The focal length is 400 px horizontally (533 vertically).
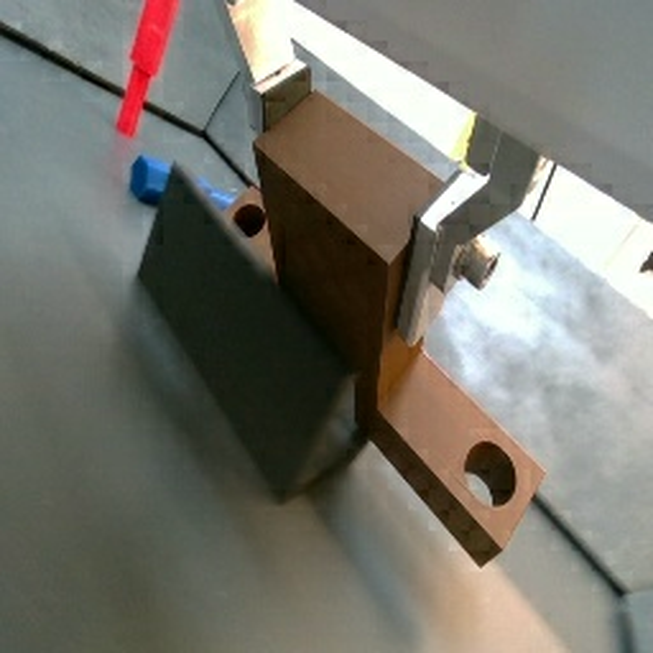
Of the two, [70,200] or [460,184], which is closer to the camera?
[460,184]

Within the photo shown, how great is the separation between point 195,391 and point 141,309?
0.04m

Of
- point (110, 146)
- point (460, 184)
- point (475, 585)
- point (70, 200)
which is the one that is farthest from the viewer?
point (110, 146)

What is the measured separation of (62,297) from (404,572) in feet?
0.54

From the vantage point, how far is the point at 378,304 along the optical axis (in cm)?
12.1

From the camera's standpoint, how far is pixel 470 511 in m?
0.15

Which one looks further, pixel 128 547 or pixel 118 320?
pixel 118 320

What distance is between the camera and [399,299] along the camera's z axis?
0.12m

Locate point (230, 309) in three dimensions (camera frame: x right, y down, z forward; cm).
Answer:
(-3.7, -0.6, 16.6)

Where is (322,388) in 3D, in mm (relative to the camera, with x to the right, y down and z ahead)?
(1, 16, 142)

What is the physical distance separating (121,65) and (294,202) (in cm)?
39.2

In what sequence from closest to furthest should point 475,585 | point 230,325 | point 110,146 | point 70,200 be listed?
1. point 230,325
2. point 475,585
3. point 70,200
4. point 110,146

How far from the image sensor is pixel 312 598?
131 mm

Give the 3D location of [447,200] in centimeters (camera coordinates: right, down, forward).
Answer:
(3.3, -2.5, 10.3)

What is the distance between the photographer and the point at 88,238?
200mm

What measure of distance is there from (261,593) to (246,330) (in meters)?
0.07

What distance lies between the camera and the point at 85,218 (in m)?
0.21

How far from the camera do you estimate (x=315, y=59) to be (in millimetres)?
563

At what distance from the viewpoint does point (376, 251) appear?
111 mm

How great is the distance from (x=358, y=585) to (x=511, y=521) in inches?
2.31

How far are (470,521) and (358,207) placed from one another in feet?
0.32

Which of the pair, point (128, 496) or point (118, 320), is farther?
point (118, 320)

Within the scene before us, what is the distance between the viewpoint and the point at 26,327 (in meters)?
0.14
